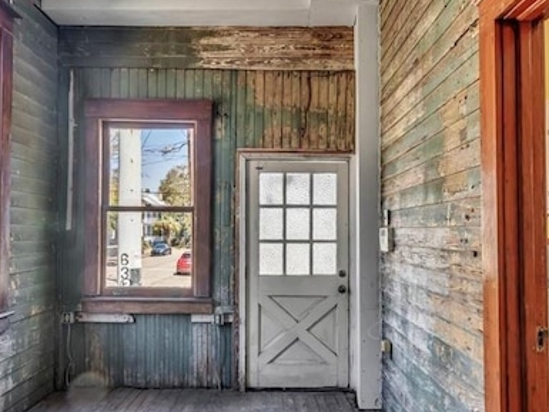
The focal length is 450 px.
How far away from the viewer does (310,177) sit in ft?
13.1

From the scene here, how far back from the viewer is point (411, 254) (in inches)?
110

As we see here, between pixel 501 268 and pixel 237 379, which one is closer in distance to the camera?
pixel 501 268

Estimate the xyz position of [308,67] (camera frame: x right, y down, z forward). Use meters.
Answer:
(0.29, -1.19, 3.97)

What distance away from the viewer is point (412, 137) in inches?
110

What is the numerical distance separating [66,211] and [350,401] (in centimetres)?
285

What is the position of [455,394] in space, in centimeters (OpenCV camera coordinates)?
(85, 89, 212)

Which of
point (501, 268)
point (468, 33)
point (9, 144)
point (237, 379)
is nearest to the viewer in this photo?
point (501, 268)

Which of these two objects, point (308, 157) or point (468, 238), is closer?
point (468, 238)

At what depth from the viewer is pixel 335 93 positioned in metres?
3.97

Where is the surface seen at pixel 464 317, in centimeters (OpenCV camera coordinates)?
(86, 51, 205)

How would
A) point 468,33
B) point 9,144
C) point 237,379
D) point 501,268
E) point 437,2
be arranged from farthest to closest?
point 237,379
point 9,144
point 437,2
point 468,33
point 501,268

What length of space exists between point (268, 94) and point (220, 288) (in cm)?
173

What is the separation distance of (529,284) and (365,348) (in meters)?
1.92

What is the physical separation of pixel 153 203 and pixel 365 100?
6.45 feet

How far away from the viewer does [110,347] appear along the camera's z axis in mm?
3801

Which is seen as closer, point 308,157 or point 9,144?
point 9,144

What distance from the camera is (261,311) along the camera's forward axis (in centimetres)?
390

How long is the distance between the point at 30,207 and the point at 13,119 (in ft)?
2.20

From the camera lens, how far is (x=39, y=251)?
3.53 meters

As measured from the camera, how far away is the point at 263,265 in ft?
12.9

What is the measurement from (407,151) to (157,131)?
216 cm

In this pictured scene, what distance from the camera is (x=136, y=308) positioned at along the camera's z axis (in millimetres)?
3779
